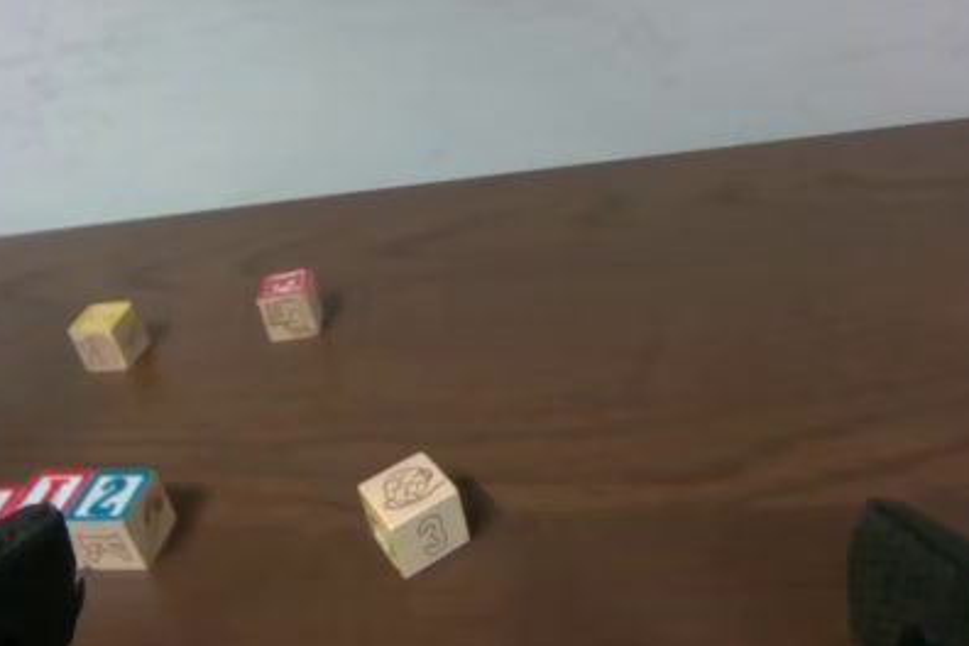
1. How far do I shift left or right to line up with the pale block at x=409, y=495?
Left: 16 mm.
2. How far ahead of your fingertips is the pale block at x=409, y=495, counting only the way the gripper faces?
~169 mm.
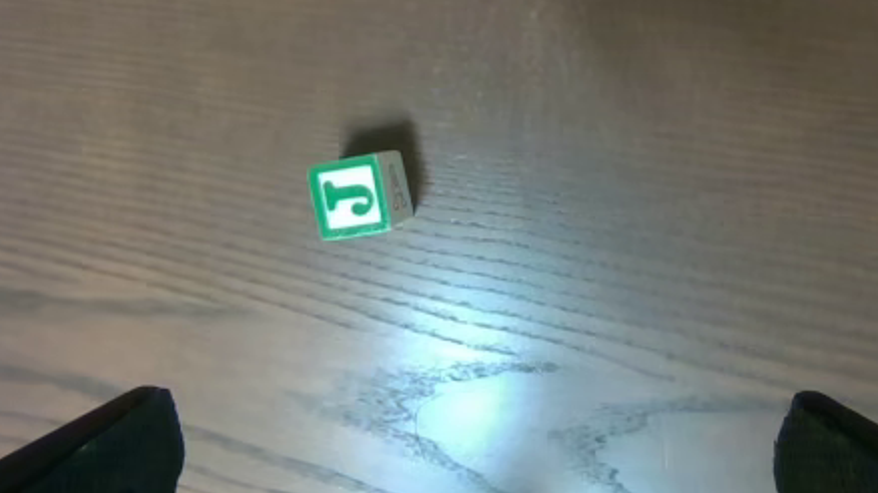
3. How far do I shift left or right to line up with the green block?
Left: 41 mm.
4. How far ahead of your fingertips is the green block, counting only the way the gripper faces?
~149 mm.
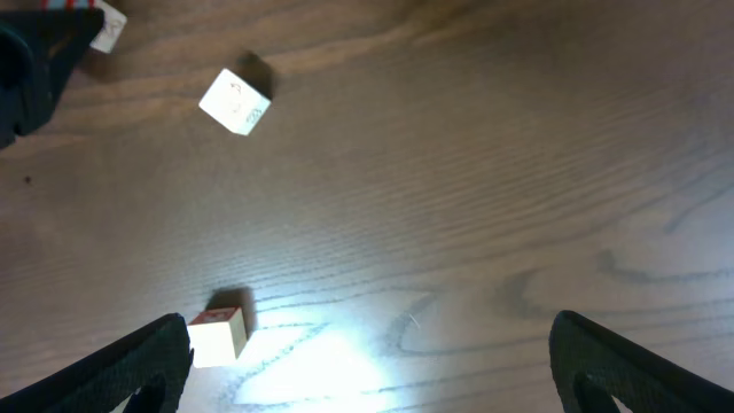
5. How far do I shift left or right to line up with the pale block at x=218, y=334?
Left: 100 mm.
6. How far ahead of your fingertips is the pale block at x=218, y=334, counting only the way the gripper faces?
~121 mm.
